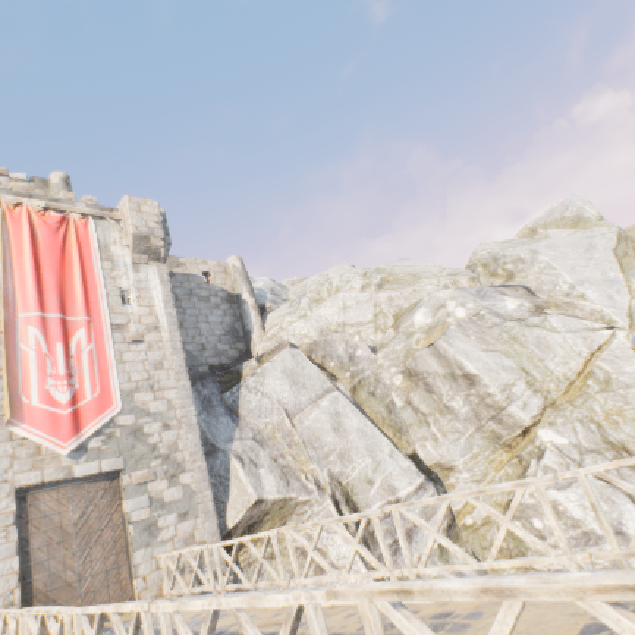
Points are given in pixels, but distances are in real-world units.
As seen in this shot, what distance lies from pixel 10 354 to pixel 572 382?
20.2 m

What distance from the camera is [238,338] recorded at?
24272 mm

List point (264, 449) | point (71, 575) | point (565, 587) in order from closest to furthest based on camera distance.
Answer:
1. point (565, 587)
2. point (71, 575)
3. point (264, 449)

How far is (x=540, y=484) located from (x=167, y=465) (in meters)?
12.7

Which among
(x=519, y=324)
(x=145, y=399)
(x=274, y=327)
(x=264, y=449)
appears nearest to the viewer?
(x=145, y=399)

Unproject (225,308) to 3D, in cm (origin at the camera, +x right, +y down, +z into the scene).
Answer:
(-496, -48, 2451)

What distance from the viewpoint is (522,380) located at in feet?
64.9

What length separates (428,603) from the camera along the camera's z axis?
691cm

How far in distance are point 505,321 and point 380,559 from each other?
37.2 ft

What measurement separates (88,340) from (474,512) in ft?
50.5

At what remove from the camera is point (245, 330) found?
24.6 meters

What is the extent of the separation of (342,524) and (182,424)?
269 inches

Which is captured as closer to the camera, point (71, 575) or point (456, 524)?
point (71, 575)

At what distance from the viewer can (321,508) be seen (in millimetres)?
17894

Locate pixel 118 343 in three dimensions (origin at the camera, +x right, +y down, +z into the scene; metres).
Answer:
(-7.21, 0.94, 16.46)

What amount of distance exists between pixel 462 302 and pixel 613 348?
639cm

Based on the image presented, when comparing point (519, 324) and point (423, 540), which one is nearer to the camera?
point (423, 540)

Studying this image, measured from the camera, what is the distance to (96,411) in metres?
14.9

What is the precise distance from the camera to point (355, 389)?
22626 mm

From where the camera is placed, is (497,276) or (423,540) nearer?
(423,540)

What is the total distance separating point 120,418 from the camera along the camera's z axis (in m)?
15.4

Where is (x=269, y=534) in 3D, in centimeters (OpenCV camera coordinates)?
(-110, 474, 1041)

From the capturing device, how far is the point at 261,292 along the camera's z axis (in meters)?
28.3
